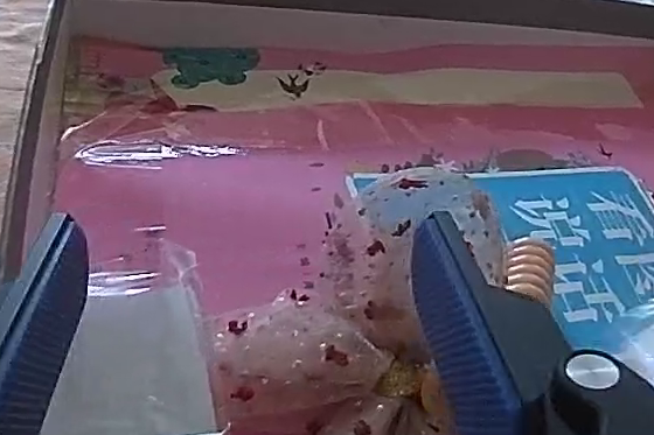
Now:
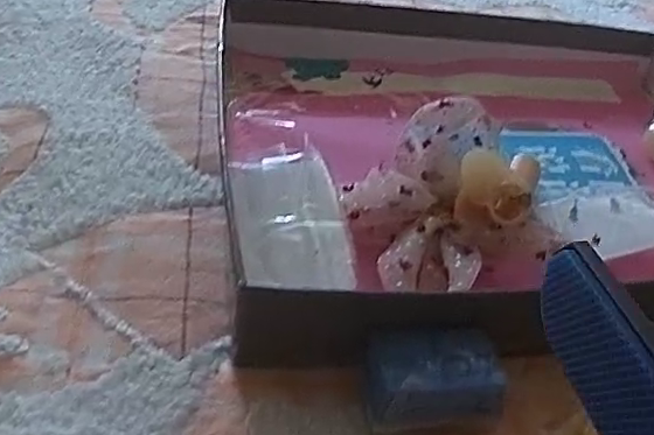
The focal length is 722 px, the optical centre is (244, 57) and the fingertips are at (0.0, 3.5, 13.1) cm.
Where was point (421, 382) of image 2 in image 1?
out of view
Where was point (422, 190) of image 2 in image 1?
[365, 347]
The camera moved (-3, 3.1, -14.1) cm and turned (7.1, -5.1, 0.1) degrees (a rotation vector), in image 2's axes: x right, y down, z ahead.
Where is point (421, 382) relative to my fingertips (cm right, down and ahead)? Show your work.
In image 1: out of view, so can't triangulate
Depth by eye ≈ 19.8 cm
Right of the camera ≈ 5.4 cm
Down from the camera ≈ 9.8 cm
Offset = (right, down, depth) - fingertips = (5.4, 9.8, 19.8) - (0.0, 3.5, 13.1) = (5.4, 6.3, 6.7) cm
Between the fingers? no
